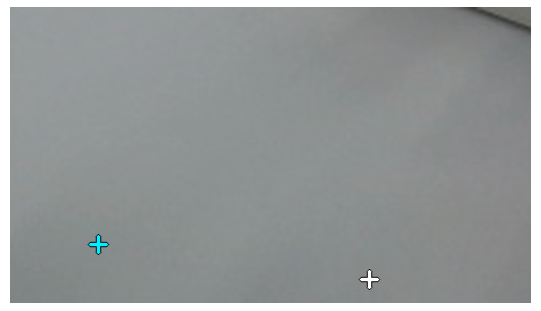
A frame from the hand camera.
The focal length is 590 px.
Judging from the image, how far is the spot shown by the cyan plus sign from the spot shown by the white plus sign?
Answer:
10.8 centimetres.
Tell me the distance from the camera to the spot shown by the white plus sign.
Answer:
23.8 centimetres.
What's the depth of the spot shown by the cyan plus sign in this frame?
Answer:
23.6 centimetres.
